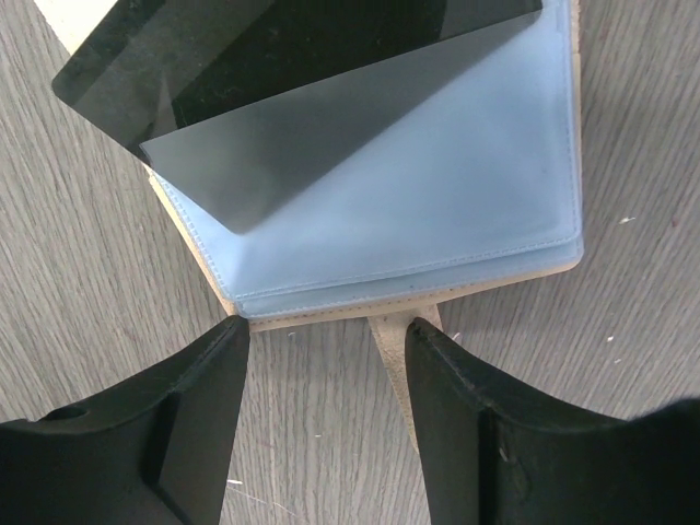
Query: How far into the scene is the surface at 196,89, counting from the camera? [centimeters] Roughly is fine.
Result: 10 cm.
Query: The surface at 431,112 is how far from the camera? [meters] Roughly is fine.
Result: 0.10 m.
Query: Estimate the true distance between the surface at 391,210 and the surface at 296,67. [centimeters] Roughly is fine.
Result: 4 cm.
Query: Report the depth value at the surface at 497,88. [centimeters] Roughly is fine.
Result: 10 cm.
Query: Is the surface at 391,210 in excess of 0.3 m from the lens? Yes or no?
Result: No.
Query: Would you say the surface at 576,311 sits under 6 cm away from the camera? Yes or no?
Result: No.
